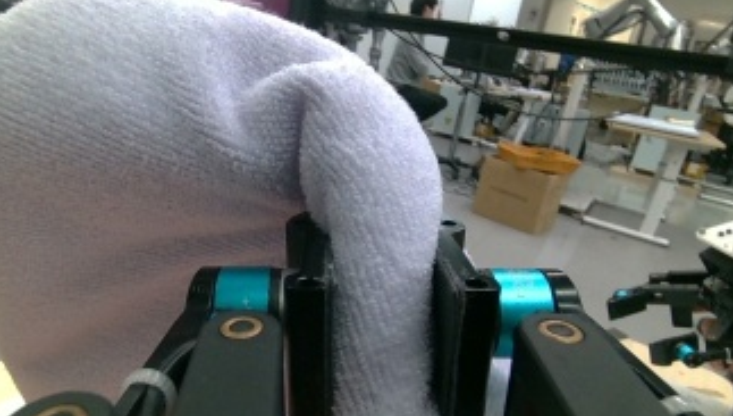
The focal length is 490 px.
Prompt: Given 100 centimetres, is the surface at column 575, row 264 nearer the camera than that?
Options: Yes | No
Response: No

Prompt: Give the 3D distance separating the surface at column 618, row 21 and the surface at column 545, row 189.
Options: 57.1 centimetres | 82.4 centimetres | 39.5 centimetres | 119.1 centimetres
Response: 119.1 centimetres

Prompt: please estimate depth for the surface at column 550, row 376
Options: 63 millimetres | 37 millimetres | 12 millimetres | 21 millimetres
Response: 63 millimetres

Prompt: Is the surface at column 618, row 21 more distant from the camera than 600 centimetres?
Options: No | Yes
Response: No

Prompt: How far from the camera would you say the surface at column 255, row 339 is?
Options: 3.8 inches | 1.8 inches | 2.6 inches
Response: 2.6 inches

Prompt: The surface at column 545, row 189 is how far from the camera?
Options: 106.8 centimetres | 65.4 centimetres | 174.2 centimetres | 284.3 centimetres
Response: 284.3 centimetres

